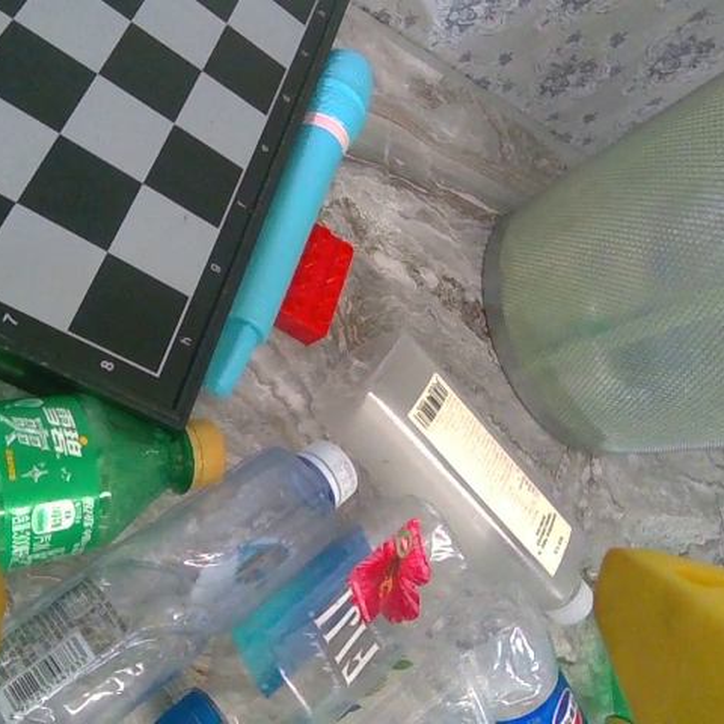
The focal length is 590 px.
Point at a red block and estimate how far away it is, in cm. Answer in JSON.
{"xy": [308, 308], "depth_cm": 32.3}
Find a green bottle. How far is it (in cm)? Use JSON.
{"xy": [24, 481], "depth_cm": 19.2}
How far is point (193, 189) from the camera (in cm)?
27.9
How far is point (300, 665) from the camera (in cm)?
23.4
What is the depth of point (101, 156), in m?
0.26
